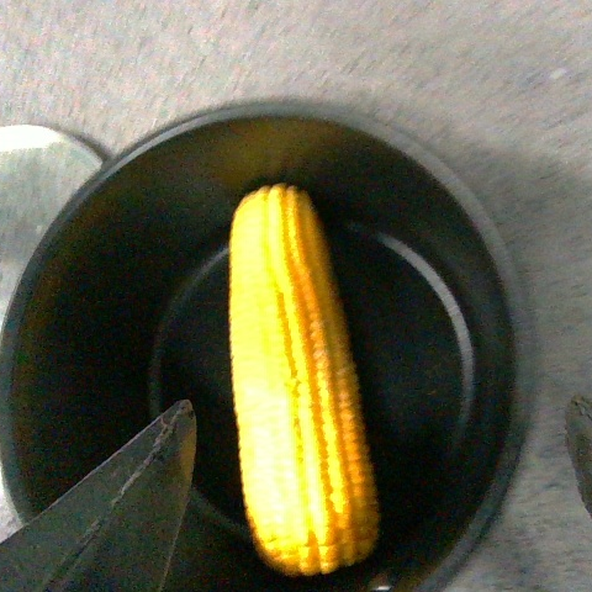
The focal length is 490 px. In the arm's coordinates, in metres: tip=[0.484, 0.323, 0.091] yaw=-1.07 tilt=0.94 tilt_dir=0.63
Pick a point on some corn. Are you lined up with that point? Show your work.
Corn: at (308, 490)
Where the gripper would land if lowered vertically: (402, 464)
Error right in the picture ≈ -0.031 m
Error up in the picture ≈ -0.011 m
Picture right, in the arm's axes = (cos(yaw), sin(yaw)) = (cos(-1.07), sin(-1.07)) = (0.480, -0.877)
Picture up, in the arm's axes = (-sin(yaw), cos(yaw)) = (0.877, 0.480)
Move = error right × picture right + error up × picture up = -0.031 × (0.480, -0.877) + (-0.011) × (0.877, 0.480) = (-0.025, 0.022) m
Goal = tip + move = (0.484, 0.323) + (-0.025, 0.022) = (0.459, 0.345) m
Length of the move = √((-0.025)² + 0.022²) = 0.033 m
Lined up (within 0.02 m)? 0.033 ≥ 0.02, so no
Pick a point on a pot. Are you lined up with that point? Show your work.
Pot: at (456, 432)
Where the gripper would land if lowered vertically: (402, 464)
Error right in the picture ≈ 0.023 m
Error up in the picture ≈ 0.013 m
Picture right, in the arm's axes = (cos(yaw), sin(yaw)) = (cos(-1.07), sin(-1.07)) = (0.480, -0.877)
Picture up, in the arm's axes = (-sin(yaw), cos(yaw)) = (0.877, 0.480)
Move = error right × picture right + error up × picture up = 0.023 × (0.480, -0.877) + 0.013 × (0.877, 0.480) = (0.022, -0.014) m
Goal = tip + move = (0.484, 0.323) + (0.022, -0.014) = (0.506, 0.309) m
Length of the move = √(0.022² + (-0.014)²) = 0.026 m
Lined up (within 0.02 m)? 0.026 ≥ 0.02, so no
